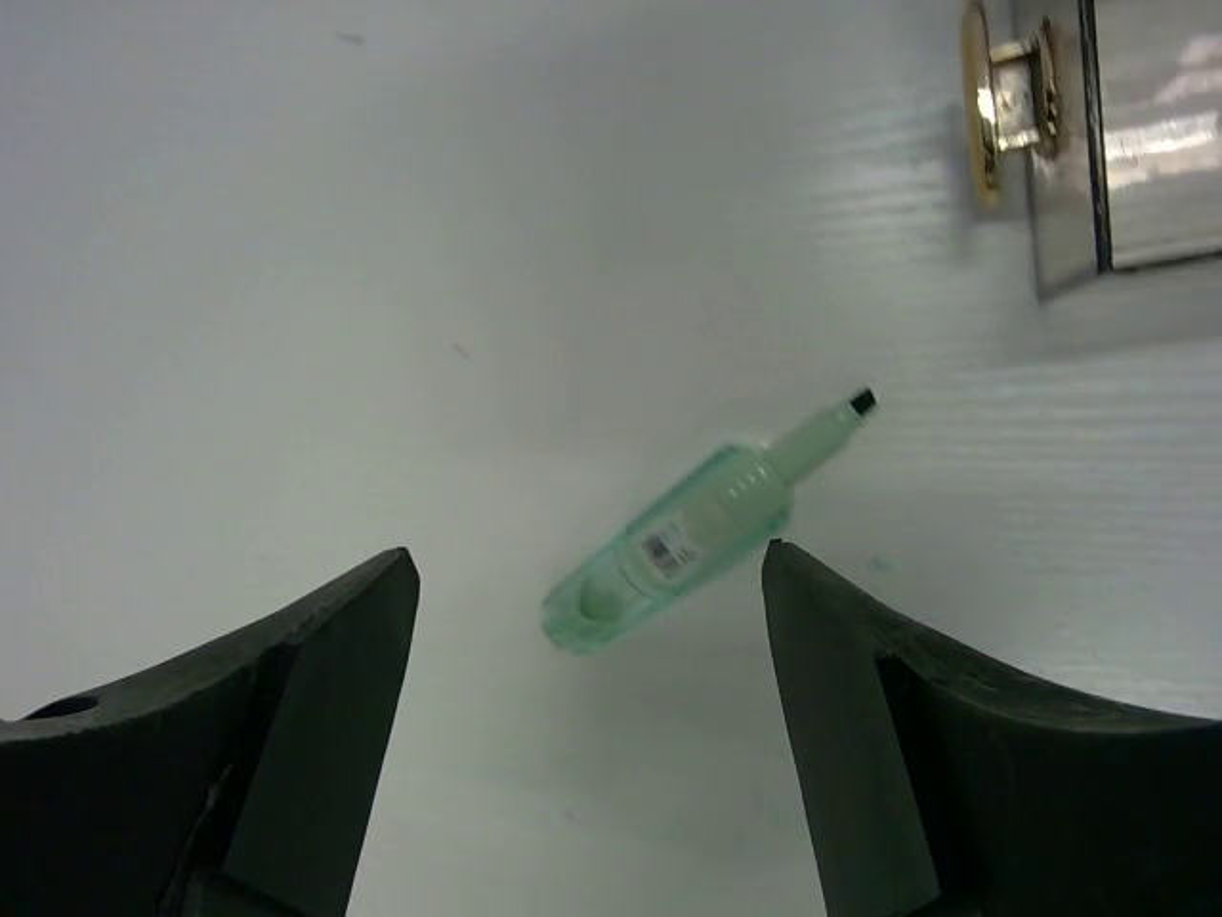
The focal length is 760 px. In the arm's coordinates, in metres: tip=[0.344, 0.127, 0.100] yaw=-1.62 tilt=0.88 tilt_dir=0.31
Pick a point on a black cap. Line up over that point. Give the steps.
Black cap: pixel (863, 402)
Going straight down, the gripper lands at: (692, 516)
Gap right in the image ≈ 0.046 m
Gap up in the image ≈ 0.031 m
Image right, in the arm's axes = (cos(yaw), sin(yaw)) = (cos(-1.62), sin(-1.62)) = (-0.049, -0.999)
Image up, in the arm's axes = (-sin(yaw), cos(yaw)) = (0.999, -0.049)
Move = gap right × image right + gap up × image up = 0.046 × (-0.049, -0.999) + 0.031 × (0.999, -0.049) = (0.029, -0.047) m
New position = tip + move = (0.344, 0.127) + (0.029, -0.047) = (0.373, 0.080) m
Length of the move = √(0.029² + (-0.047)²) = 0.055 m
Lined up before the move (within 0.02 m)? 0.055 ≥ 0.02, so no
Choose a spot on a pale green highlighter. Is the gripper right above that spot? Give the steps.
Pale green highlighter: pixel (732, 505)
Going straight down, the gripper lands at: (692, 516)
Gap right in the image ≈ 0.012 m
Gap up in the image ≈ 0.004 m
Image right, in the arm's axes = (cos(yaw), sin(yaw)) = (cos(-1.62), sin(-1.62)) = (-0.049, -0.999)
Image up, in the arm's axes = (-sin(yaw), cos(yaw)) = (0.999, -0.049)
Move = gap right × image right + gap up × image up = 0.012 × (-0.049, -0.999) + 0.004 × (0.999, -0.049) = (0.003, -0.012) m
New position = tip + move = (0.344, 0.127) + (0.003, -0.012) = (0.347, 0.115) m
Length of the move = √(0.003² + (-0.012)²) = 0.012 m
Lined up (within 0.02 m)? 0.012 < 0.02, so yes
